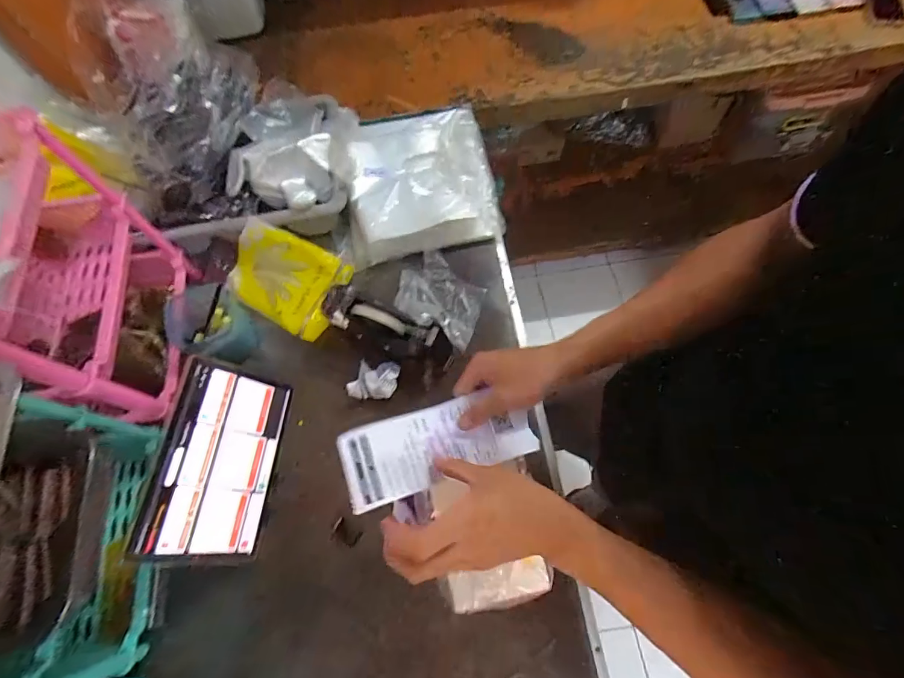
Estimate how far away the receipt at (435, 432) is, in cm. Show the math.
Endpoints: (345, 480), (527, 414)
True size ≈ 20.3 cm
Apparent size = √((527 − 345)² + (480 − 414)²) = 194 px
Focal length ≈ 410 px
Depth = focal length × true size ÷ apparent size = 410 × 20.3 ÷ 194 = 42.9 cm
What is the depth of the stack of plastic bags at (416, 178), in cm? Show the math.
Endpoints: (348, 206), (492, 172)
True size ≈ 28.7 cm
Apparent size = √((492 − 348)² + (206 − 172)²) = 148 px
Depth = focal length × true size ÷ apparent size = 410 × 28.7 ÷ 148 = 79.5 cm
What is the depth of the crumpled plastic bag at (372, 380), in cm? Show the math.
Endpoints: (346, 385), (398, 384)
True size ≈ 8.3 cm
Apparent size = √((398 − 346)² + (385 − 384)²) = 52 px
Depth = focal length × true size ÷ apparent size = 410 × 8.3 ÷ 52 = 65.4 cm
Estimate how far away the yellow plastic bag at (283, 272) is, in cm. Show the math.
Endpoints: (242, 230), (347, 283)
True size ≈ 20.4 cm
Apparent size = √((347 − 242)² + (283 − 230)²) = 118 px
Depth = focal length × true size ÷ apparent size = 410 × 20.4 ÷ 118 = 70.9 cm
